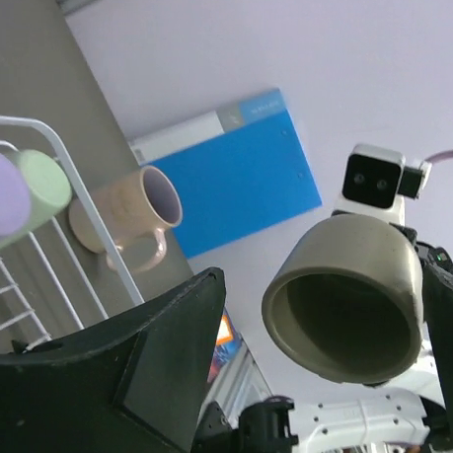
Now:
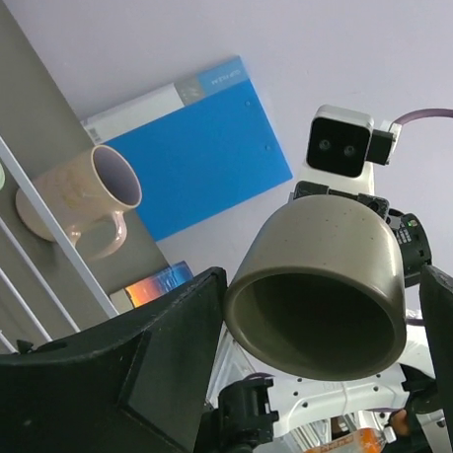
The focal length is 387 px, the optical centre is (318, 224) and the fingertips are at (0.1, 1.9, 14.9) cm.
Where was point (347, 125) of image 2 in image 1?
[381, 162]
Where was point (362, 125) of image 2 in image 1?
[394, 162]
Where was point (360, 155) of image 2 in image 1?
[392, 188]
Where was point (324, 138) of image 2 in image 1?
[359, 173]
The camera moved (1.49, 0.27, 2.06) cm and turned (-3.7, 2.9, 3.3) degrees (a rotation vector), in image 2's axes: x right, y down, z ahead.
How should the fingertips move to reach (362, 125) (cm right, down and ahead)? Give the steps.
In image 1: (394, 162)
Lens distortion: small
With the camera's turn undone = (394, 162) rotated by (3.7, -2.9, -3.3) degrees = (370, 133)
Disparity in x = 370 − 362 = 8 px, too small to triangulate
Depth by eye ≈ 26.2 cm
Right of the camera = (x − centre x) × depth / focal length = (362 − 318) × 26.2 / 387 = 3.0 cm
Down from the camera = (y − centre y) × depth / focal length = (125 − 224) × 26.2 / 387 = -6.7 cm
From the fingertips = (right, down, depth) − fingertips = (3.0, -6.7, 26.2) − (0.1, 1.9, 14.9) = (2.9, -8.6, 11.3) cm
Between the fingers? no
